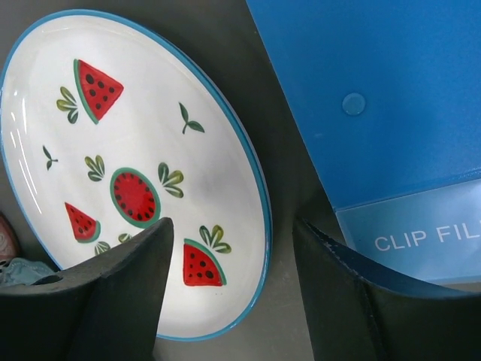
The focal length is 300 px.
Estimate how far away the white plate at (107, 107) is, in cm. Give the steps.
True size ~ 20.1 cm
Edges: (35, 24), (235, 324)
Apparent size = sqrt((235 - 35)**2 + (324 - 24)**2) = 361 px
Depth = focal length * true size / apparent size = 300 * 20.1 / 361 = 16.7 cm
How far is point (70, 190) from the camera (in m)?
0.21
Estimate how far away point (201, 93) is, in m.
0.14
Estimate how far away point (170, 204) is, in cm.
17.5
